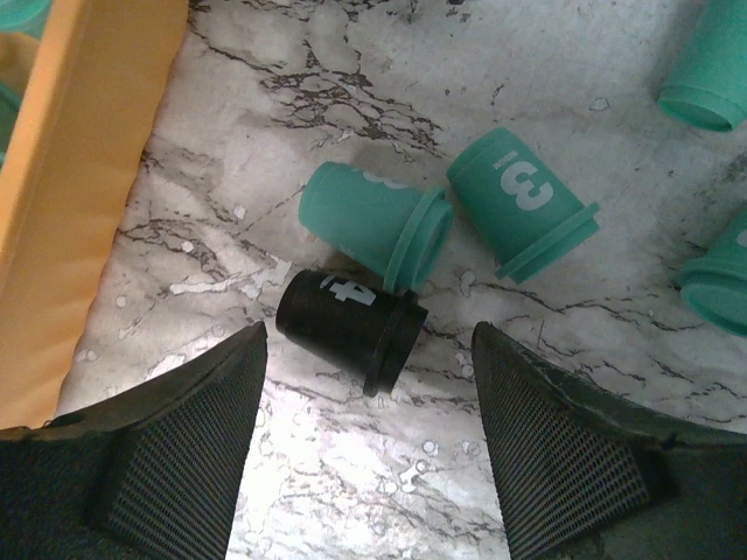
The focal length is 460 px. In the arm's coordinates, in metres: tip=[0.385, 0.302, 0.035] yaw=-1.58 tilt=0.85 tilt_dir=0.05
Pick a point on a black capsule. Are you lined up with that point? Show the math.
Black capsule: at (344, 324)
Going straight down, the gripper lands at: (358, 338)
Gap right in the image ≈ -0.003 m
Gap up in the image ≈ 0.005 m
Image right, in the arm's axes = (cos(yaw), sin(yaw)) = (cos(-1.58), sin(-1.58)) = (-0.009, -1.000)
Image up, in the arm's axes = (-sin(yaw), cos(yaw)) = (1.000, -0.009)
Move = gap right × image right + gap up × image up = -0.003 × (-0.009, -1.000) + 0.005 × (1.000, -0.009) = (0.005, 0.003) m
Goal = tip + move = (0.385, 0.302) + (0.005, 0.003) = (0.390, 0.305) m
Length of the move = √(0.005² + 0.003²) = 0.006 m
Lined up (within 0.02 m)? 0.006 < 0.02, so yes
